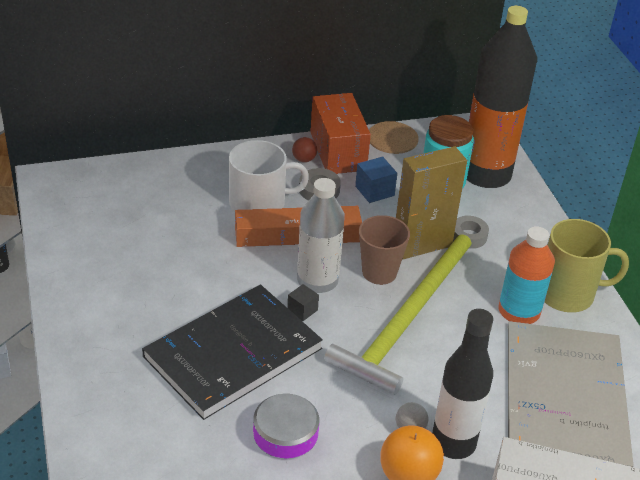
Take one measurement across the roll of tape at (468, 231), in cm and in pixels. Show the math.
True span: about 5.1 cm
Opposite edges: (455, 229), (487, 235)
Span in pixels = sqrt((487 - 455)^2 + (235 - 229)^2) = 33 px
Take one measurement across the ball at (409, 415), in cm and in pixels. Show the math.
True span: about 4.0 cm
Opposite edges: (396, 415), (427, 415)
Span in pixels = 427 - 396 = 31 px
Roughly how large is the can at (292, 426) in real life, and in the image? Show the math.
True span: about 8.3 cm
Opposite edges: (253, 426), (318, 426)
Span in pixels = 318 - 253 = 65 px
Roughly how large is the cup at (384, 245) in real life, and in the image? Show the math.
True span: about 10.3 cm
Opposite edges: (384, 215), (384, 284)
Span in pixels = 284 - 215 = 69 px
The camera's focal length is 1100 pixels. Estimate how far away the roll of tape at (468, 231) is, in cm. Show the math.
Depth = focal length * true span / span in pixels = 1100 * 5.1 / 33 = 170.0 cm
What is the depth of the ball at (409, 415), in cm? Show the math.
Depth = focal length * true span / span in pixels = 1100 * 4.0 / 31 = 141.9 cm
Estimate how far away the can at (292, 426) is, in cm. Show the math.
Depth = focal length * true span / span in pixels = 1100 * 8.3 / 65 = 140.5 cm
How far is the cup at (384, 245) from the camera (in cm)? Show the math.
Depth = focal length * true span / span in pixels = 1100 * 10.3 / 69 = 164.2 cm
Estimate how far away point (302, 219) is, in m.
1.56
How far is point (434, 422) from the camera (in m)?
1.42
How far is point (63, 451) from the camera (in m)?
1.40
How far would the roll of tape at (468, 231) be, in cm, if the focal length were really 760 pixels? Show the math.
Depth = focal length * true span / span in pixels = 760 * 5.1 / 33 = 117.5 cm
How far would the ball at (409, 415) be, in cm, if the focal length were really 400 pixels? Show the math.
Depth = focal length * true span / span in pixels = 400 * 4.0 / 31 = 51.6 cm
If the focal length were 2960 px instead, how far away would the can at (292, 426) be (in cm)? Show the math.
Depth = focal length * true span / span in pixels = 2960 * 8.3 / 65 = 378.0 cm
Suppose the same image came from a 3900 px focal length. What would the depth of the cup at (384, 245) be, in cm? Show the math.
Depth = focal length * true span / span in pixels = 3900 * 10.3 / 69 = 582.2 cm
